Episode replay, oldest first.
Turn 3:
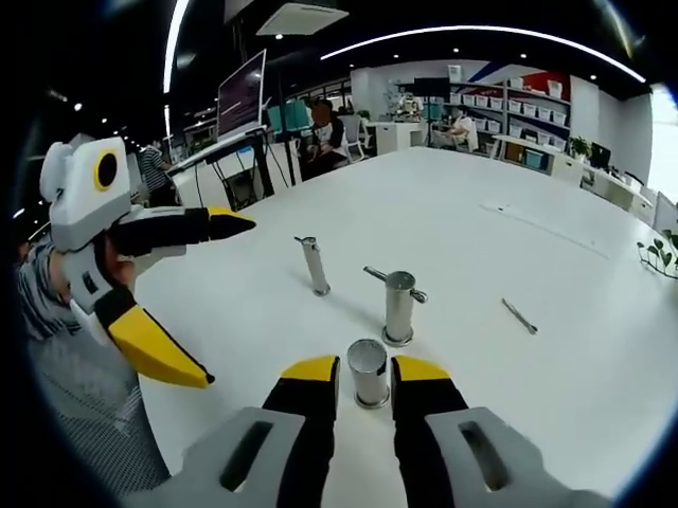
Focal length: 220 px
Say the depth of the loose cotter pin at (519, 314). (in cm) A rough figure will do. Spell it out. seventeen centimetres
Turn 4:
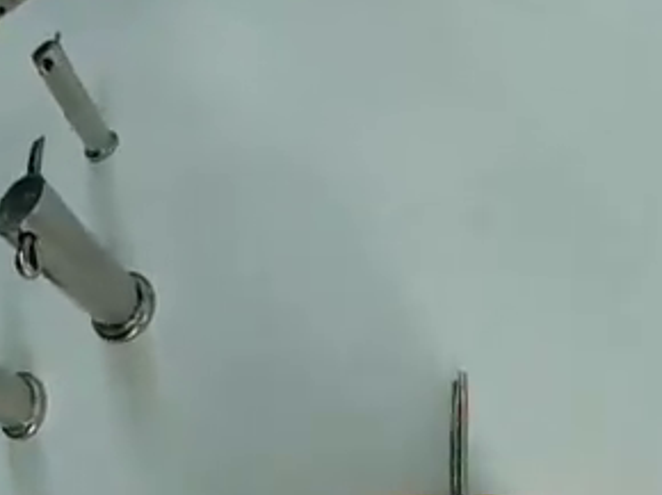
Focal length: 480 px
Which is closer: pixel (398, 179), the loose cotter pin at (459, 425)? the loose cotter pin at (459, 425)
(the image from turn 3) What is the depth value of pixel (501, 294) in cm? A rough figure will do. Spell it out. twenty centimetres
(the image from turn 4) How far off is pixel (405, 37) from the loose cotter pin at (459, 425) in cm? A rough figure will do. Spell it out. nineteen centimetres
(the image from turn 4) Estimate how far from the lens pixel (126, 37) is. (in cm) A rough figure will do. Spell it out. twenty-eight centimetres
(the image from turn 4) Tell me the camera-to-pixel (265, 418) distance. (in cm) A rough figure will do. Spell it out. fourteen centimetres
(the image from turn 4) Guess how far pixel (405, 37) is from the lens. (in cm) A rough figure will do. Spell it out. twenty-three centimetres
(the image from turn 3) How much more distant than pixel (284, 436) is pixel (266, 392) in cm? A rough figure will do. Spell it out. ten centimetres
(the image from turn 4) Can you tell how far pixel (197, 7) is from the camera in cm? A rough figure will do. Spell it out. twenty-nine centimetres
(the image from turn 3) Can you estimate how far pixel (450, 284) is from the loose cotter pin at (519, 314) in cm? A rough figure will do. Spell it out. eight centimetres
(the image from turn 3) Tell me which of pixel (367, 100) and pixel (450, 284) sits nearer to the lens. pixel (450, 284)
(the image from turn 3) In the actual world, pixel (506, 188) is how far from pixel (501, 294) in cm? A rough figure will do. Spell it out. forty-one centimetres
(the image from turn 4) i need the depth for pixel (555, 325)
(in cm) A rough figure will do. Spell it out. fourteen centimetres
